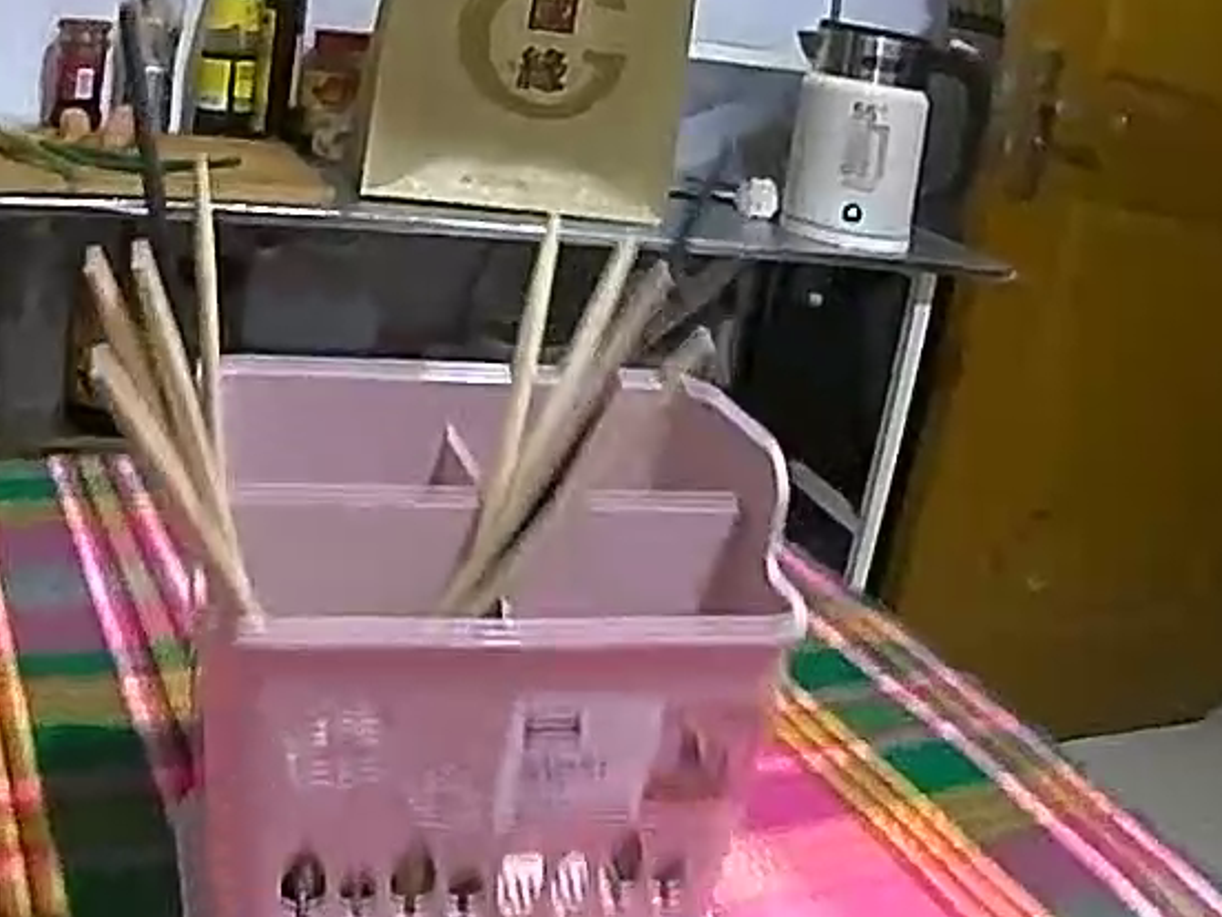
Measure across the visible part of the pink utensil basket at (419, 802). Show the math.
True size ≈ 13.9 cm
Edges: (198, 658), (771, 707)
Size in the image = √((771 − 198)² + (707 − 658)²) = 575 px
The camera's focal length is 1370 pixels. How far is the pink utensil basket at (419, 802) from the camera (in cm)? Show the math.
Distance = focal length × true size / size in the image = 1370 × 13.9 / 575 = 33.1 cm
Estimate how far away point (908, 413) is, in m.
1.444
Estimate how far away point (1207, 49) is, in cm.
142.9
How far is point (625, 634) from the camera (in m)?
0.307
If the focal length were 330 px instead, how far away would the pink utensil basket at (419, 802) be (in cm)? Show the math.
Distance = focal length × true size / size in the image = 330 × 13.9 / 575 = 8.0 cm
